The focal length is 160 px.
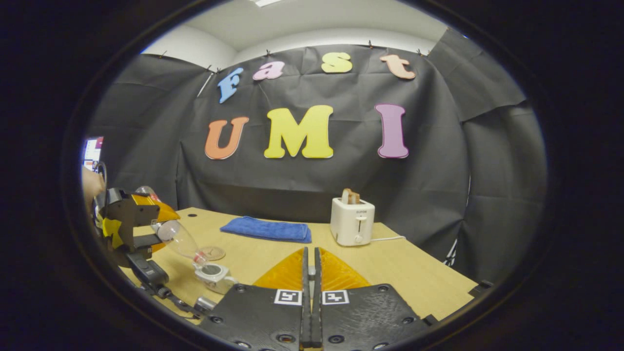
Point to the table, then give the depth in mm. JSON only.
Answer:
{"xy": [404, 273], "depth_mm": 305}

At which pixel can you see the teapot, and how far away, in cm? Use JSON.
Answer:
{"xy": [213, 275], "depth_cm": 20.8}

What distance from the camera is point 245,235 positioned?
0.577m

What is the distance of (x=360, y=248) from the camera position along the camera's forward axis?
1.639ft

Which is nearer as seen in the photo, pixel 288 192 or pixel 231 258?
pixel 231 258

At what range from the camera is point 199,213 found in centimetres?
80.3

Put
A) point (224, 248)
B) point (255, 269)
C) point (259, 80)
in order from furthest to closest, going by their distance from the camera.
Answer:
1. point (259, 80)
2. point (224, 248)
3. point (255, 269)

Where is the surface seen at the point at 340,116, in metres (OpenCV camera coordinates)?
(0.149, -0.400, 0.683)

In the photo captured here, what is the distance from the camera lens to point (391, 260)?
0.394 metres

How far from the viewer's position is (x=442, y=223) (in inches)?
21.82

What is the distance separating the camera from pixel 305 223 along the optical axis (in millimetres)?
807

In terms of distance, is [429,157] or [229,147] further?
[229,147]

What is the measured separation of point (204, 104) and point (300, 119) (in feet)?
2.538

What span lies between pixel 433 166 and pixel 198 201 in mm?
1387

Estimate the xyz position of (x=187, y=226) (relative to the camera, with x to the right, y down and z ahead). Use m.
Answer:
(-0.568, 0.192, 0.573)

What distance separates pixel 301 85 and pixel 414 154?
28.51 inches

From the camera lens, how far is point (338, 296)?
0.063 metres

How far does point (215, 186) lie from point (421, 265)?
1.076 m

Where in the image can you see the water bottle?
[178,239]

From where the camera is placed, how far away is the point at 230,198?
0.864 m
